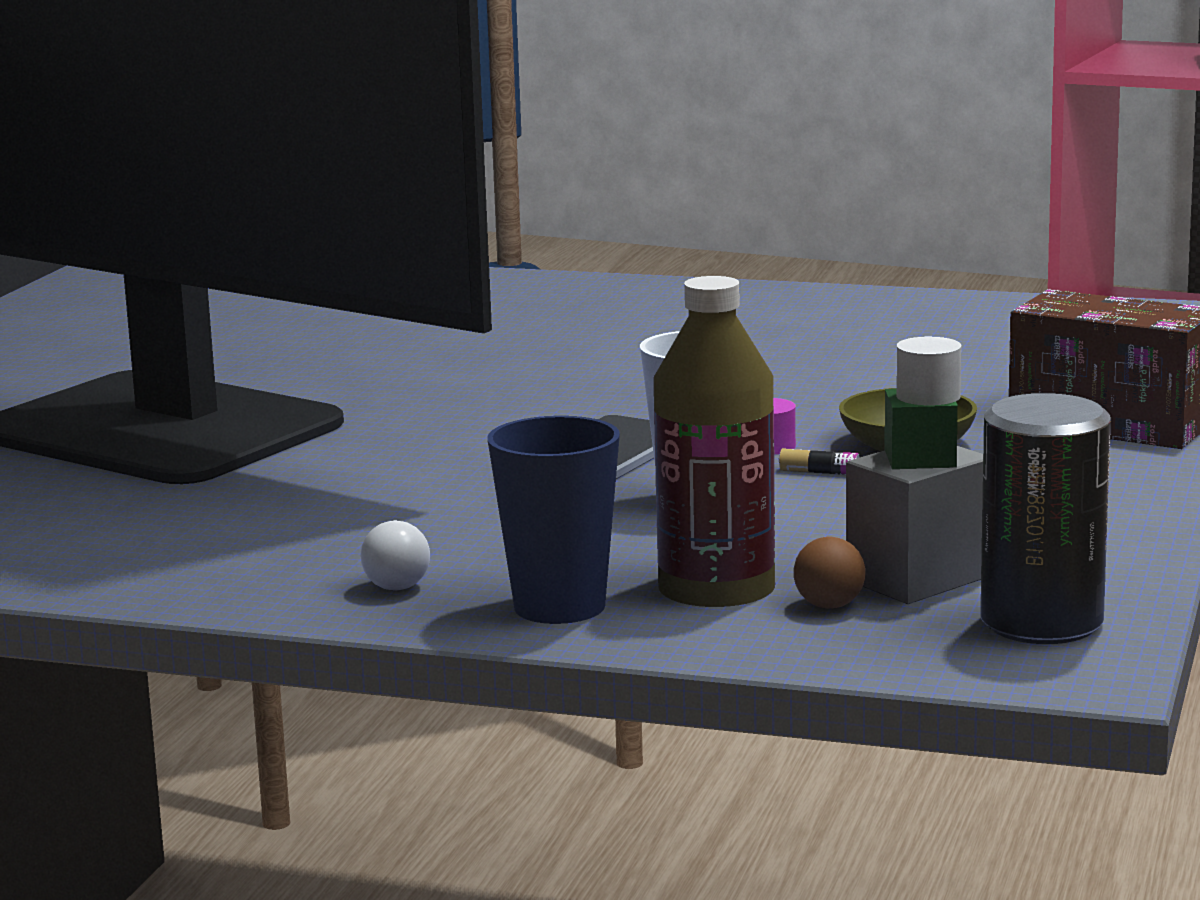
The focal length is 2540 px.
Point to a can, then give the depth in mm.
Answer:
(1044,517), 1325 mm

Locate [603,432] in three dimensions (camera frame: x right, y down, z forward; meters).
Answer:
(0.002, -0.010, 1.410)

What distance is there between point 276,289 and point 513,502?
1.150ft

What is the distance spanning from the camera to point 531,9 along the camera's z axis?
4.91 metres

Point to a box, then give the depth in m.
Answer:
[1113, 361], 1.665 m

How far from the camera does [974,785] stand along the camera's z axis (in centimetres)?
261.3

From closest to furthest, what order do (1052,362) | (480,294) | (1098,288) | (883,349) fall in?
(480,294), (1052,362), (883,349), (1098,288)

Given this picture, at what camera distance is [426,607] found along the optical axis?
4.686ft

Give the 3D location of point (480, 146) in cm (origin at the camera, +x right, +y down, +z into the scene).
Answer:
(-7.2, -18.3, 153.2)

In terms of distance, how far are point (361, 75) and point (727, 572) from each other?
40.1cm

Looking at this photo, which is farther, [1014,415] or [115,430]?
[115,430]

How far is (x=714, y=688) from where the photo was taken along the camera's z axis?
132.1 cm

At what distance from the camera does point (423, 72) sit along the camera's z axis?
1536mm

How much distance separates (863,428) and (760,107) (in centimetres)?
317.1

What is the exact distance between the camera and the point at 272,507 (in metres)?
1.60

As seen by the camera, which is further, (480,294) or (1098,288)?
(1098,288)

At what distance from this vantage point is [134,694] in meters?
2.42

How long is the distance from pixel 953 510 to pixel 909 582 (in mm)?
48

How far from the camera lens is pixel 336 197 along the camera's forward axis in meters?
1.60
